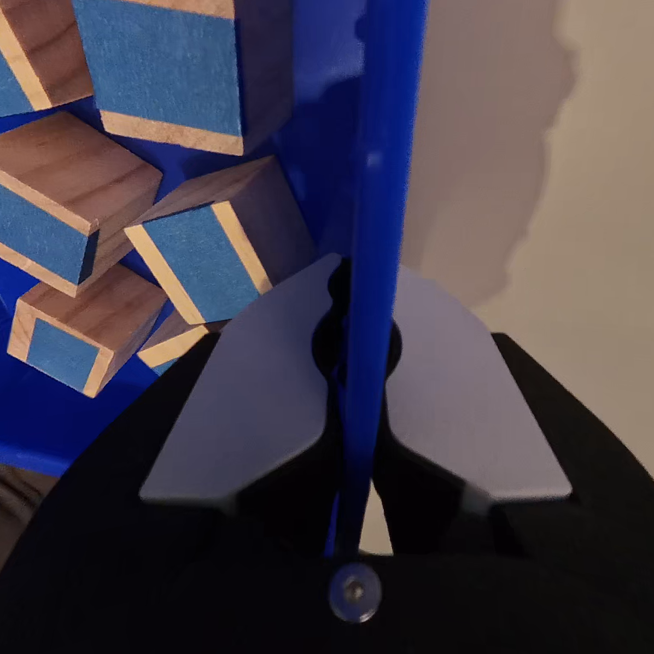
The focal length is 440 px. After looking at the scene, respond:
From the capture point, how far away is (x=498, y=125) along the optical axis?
0.537ft

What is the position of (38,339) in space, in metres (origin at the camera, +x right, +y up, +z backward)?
(-0.107, -0.003, -0.177)

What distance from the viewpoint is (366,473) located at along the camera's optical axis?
0.082 metres

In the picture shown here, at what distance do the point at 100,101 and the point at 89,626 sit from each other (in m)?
0.106

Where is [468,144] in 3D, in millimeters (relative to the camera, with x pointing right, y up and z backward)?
(59, 76, -171)

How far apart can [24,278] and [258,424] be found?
0.190 metres

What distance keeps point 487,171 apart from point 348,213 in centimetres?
7.3

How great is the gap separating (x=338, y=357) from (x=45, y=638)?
7.0 cm

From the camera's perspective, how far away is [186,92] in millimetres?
100

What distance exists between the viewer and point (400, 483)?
0.074 m

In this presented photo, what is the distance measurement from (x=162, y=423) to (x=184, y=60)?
0.254 feet

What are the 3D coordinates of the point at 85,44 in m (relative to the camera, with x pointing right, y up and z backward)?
(-0.054, 0.065, -0.099)

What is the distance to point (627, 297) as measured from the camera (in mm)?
197

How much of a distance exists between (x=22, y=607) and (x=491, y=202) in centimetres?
18.9

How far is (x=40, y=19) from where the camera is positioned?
10.6 cm

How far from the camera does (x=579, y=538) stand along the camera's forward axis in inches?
2.34

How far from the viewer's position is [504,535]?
6.2cm

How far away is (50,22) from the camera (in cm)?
10.8
